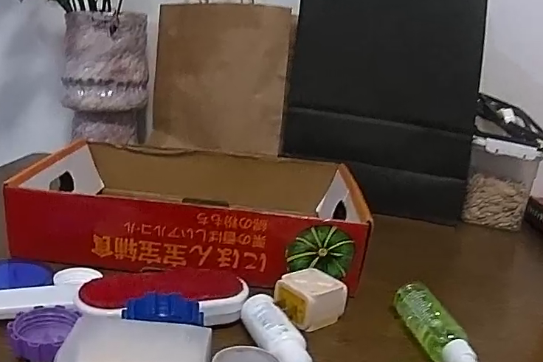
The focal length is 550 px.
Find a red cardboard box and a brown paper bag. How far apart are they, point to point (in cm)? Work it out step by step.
Red cardboard box: at (105, 206), depth ~ 46.8 cm
Brown paper bag: at (220, 90), depth ~ 76.9 cm
Difference across the image ~ 21.7 cm
Depth difference = 76.9 - 46.8 = 30.1 cm
Total distance = sqrt(difference across the image**2 + depth difference**2) = sqrt(21.7**2 + 30.1**2) = 37.1 cm
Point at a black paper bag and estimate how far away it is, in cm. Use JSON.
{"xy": [384, 87], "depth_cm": 67.4}
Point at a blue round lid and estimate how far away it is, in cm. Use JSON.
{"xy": [10, 273], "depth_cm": 43.7}
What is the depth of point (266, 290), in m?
0.478
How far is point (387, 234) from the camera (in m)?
0.639
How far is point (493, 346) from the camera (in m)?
0.406
